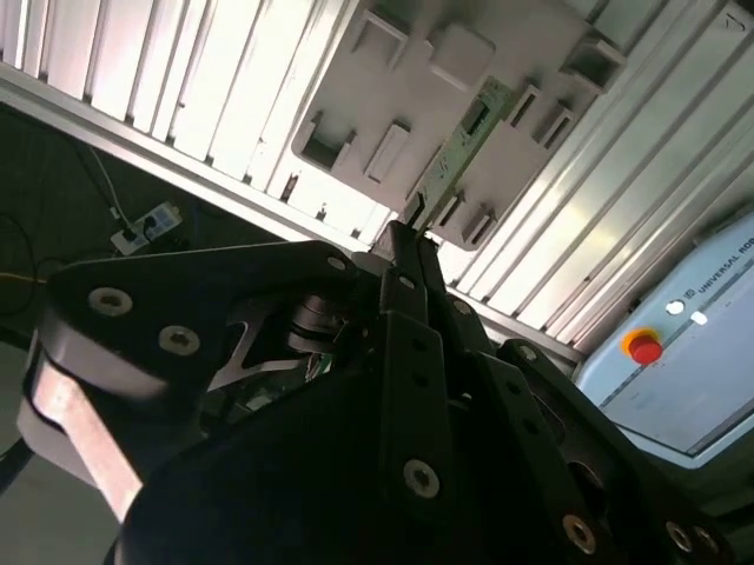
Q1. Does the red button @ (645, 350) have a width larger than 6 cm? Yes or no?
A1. No.

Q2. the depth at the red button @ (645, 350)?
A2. 46.0 cm, roughly.

